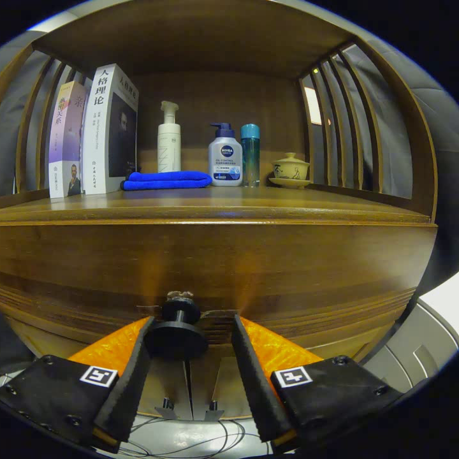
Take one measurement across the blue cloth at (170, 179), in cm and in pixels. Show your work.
True size ≈ 13.2 cm
Edge pixels: (123, 181), (211, 179)
Size in the image = √((211 − 123)² + (181 − 179)²) = 88 px
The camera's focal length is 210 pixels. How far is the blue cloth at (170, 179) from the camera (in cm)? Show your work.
Depth = focal length × true size / size in the image = 210 × 13.2 / 88 = 31.5 cm
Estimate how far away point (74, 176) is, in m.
0.278
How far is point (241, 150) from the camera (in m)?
0.335
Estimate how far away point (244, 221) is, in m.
0.119
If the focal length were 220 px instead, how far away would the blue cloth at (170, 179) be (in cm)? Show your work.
Depth = focal length × true size / size in the image = 220 × 13.2 / 88 = 33.0 cm
